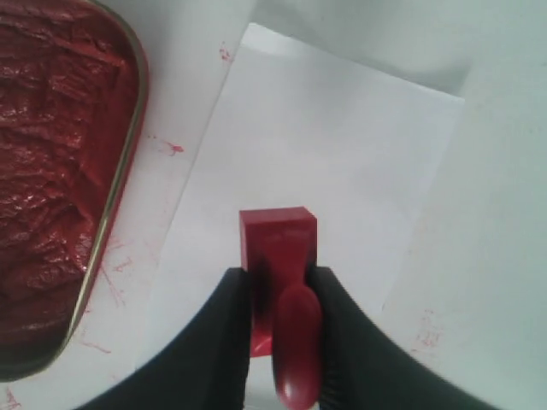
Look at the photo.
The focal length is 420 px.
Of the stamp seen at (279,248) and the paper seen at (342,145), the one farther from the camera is the paper.
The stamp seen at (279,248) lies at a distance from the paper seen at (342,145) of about 7.3 cm.
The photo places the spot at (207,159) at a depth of 16.1 cm.
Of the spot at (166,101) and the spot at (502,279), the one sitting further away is the spot at (502,279).
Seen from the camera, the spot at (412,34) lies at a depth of 16.7 cm.
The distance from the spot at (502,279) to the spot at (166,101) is 16.3 cm.
